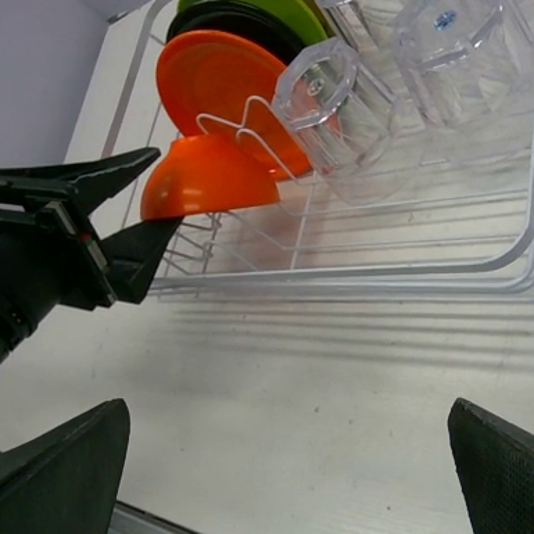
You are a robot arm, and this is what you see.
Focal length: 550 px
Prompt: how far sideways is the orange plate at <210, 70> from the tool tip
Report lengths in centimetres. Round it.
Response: The TCP must translate sideways to align with the orange plate at <210, 70>, by 6 centimetres left.

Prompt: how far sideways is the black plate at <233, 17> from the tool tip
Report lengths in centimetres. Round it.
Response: The TCP must translate sideways to align with the black plate at <233, 17>, by 4 centimetres left.

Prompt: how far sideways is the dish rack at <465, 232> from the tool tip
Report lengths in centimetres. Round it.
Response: The TCP must translate sideways to align with the dish rack at <465, 232>, by 12 centimetres right.

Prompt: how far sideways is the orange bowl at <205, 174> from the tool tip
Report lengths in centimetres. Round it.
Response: The TCP must translate sideways to align with the orange bowl at <205, 174>, by 6 centimetres left.

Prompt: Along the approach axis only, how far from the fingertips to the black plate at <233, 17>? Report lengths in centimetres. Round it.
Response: Moving straight along its axis, the tool tip reaches the level of the black plate at <233, 17> after 35 centimetres.

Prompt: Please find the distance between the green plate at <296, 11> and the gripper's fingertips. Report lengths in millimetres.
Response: The green plate at <296, 11> sits 353 millimetres from the gripper's fingertips.

